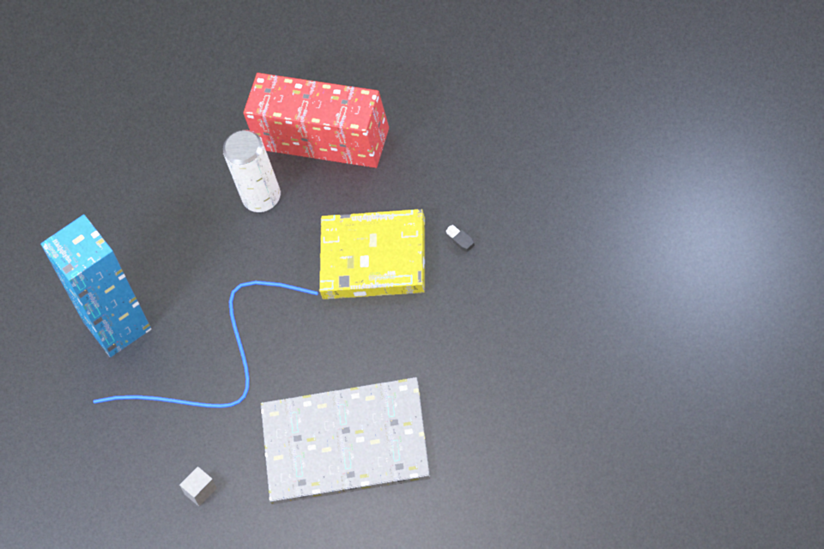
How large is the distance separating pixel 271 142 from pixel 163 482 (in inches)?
19.90

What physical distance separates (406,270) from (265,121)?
0.939 ft

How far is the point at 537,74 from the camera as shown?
11.979 feet

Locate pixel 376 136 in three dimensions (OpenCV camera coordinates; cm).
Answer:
(-4.8, -18.5, 358.9)

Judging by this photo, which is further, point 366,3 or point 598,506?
point 366,3

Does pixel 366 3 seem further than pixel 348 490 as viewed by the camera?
Yes

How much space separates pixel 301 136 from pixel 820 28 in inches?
28.30

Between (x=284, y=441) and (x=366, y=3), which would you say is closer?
(x=284, y=441)

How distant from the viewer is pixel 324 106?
11.684 ft

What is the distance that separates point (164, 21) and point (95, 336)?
0.513 metres

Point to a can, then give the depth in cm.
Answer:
[251, 171], 351.3 cm

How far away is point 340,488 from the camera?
3380 mm

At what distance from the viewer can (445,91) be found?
3660 millimetres

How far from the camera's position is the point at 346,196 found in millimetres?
3601

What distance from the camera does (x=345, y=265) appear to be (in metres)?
3.522

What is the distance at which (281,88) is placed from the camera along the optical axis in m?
3.585

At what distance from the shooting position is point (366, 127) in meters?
3.537

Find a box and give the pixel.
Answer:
(372, 254)

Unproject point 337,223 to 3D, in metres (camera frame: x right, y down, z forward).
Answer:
(-0.099, -0.068, 3.555)
